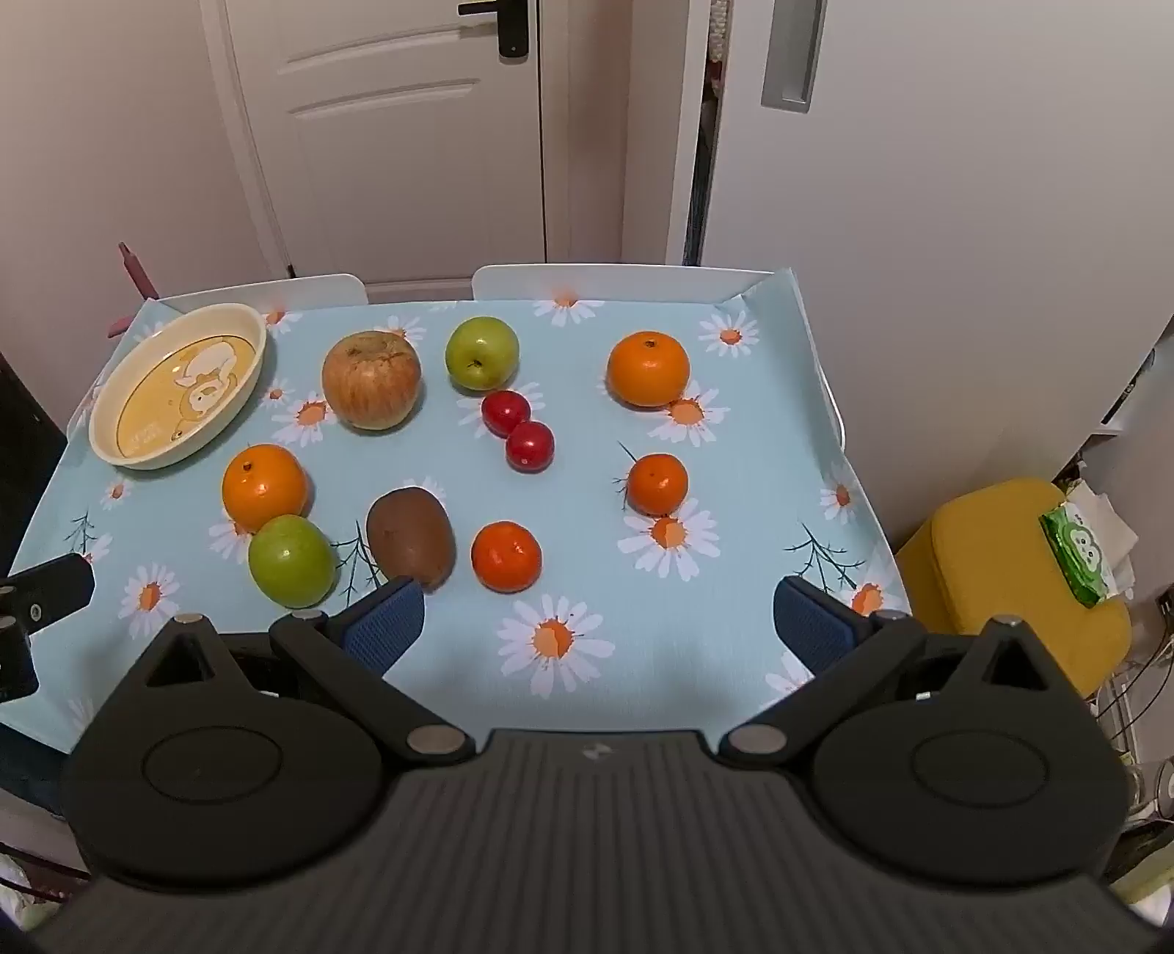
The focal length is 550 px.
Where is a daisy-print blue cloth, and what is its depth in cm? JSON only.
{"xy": [642, 624], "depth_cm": 29.3}
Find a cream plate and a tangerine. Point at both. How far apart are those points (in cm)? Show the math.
Cream plate: pixel (185, 382), depth: about 40.6 cm
Tangerine: pixel (650, 362), depth: about 37.3 cm
Offset across the image: about 42.3 cm
Depth offset = 40.6 - 37.3 = 3.3 cm
Distance = sqrt(offset across the image^2 + depth offset^2) = sqrt(42.3^2 + 3.3^2) = 42.4 cm
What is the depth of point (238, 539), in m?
0.316
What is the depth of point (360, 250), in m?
1.350
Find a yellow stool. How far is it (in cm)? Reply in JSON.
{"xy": [980, 558], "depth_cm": 67.2}
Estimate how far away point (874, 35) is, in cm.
32.5
